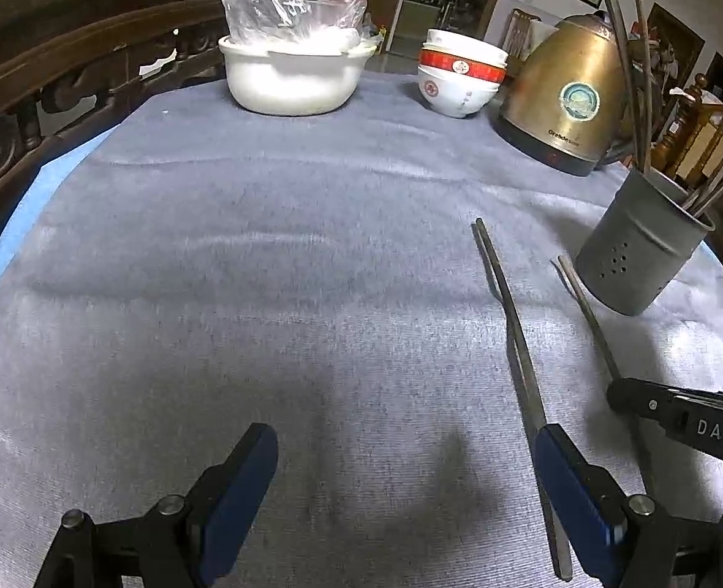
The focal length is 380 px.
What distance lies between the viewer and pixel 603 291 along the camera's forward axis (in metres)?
0.237

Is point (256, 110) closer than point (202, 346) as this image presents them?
No

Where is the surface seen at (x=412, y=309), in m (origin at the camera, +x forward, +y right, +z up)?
(0.204, 0.027, -0.008)

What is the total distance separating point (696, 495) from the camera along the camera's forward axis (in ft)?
0.447

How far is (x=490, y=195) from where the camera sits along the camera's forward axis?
12.39 inches

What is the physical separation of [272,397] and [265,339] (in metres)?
0.031

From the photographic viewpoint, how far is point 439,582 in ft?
0.360

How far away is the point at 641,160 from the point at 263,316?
0.833ft

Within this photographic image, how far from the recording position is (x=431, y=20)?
3.753 m

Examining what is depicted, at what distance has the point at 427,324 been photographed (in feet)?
0.648

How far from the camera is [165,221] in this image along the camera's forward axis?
0.226 metres

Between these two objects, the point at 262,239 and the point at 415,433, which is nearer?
the point at 415,433

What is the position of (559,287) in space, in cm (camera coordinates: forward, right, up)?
(24.1, 14.0, 0.7)

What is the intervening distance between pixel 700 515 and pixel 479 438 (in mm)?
166

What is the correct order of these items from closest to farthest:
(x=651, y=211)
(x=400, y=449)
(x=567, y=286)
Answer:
(x=400, y=449)
(x=651, y=211)
(x=567, y=286)

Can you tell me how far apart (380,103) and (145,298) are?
390 mm

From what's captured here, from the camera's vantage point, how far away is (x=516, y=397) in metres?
0.174

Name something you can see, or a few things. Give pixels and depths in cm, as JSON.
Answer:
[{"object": "brass kettle", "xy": [569, 91], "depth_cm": 34.8}, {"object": "plastic bag", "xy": [293, 12], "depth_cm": 28.3}, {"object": "held chopstick", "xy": [587, 312], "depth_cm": 22.8}, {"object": "loose chopstick", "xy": [520, 347], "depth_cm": 19.5}, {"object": "holder", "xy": [636, 251], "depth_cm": 20.5}]
